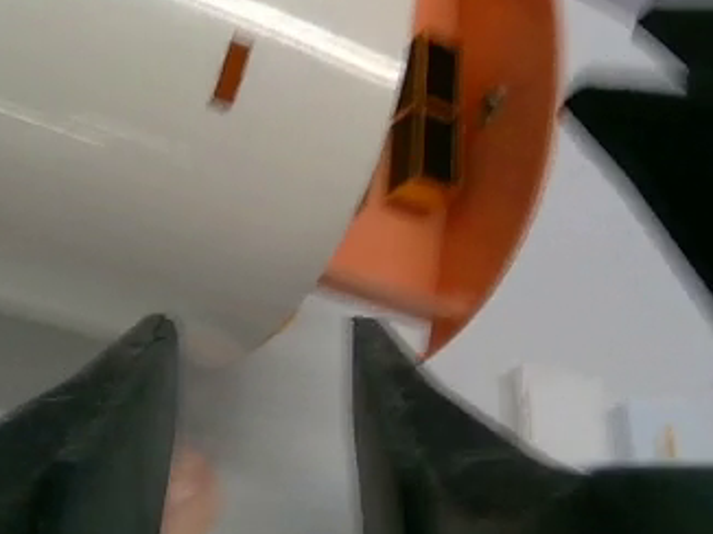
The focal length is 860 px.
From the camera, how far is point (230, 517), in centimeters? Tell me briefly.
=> The camera is separated from point (230, 517) by 48 cm.
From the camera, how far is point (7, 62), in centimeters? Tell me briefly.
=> The camera is separated from point (7, 62) by 24 cm.
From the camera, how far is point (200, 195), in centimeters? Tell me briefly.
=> The camera is separated from point (200, 195) by 28 cm.
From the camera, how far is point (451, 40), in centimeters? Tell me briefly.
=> The camera is separated from point (451, 40) by 38 cm.
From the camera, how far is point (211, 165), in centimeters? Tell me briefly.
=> The camera is separated from point (211, 165) by 27 cm.
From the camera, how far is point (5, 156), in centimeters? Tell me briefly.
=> The camera is separated from point (5, 156) by 25 cm.
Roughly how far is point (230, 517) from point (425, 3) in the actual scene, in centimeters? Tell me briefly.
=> Point (230, 517) and point (425, 3) sit about 29 cm from each other.
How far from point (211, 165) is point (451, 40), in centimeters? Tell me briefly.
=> The distance separating point (451, 40) and point (211, 165) is roughly 16 cm.
